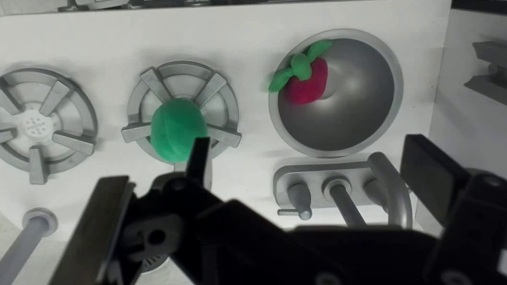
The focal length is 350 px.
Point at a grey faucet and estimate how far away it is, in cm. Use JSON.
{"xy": [344, 196], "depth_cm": 40.8}
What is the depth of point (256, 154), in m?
0.444
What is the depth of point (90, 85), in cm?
40.0
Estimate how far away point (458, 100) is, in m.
0.380
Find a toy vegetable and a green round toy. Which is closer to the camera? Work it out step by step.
Toy vegetable: pixel (310, 84), depth ≈ 40.4 cm
Green round toy: pixel (178, 129), depth ≈ 34.4 cm
Depths: 34.4 < 40.4
Answer: green round toy
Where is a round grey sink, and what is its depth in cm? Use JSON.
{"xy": [356, 127], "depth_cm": 43.6}
